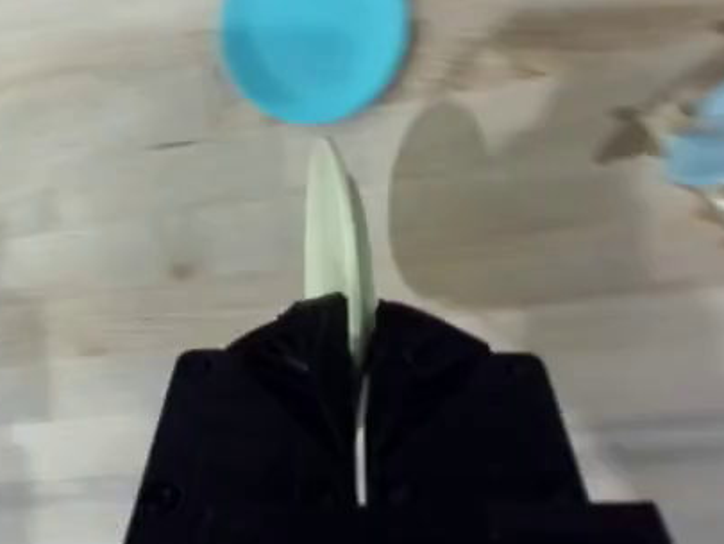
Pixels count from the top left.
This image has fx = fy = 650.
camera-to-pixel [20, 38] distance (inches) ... 16.9
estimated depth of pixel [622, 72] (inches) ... 14.5
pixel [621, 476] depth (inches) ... 16.5
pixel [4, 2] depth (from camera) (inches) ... 16.8
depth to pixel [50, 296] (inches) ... 18.2
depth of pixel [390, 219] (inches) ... 16.1
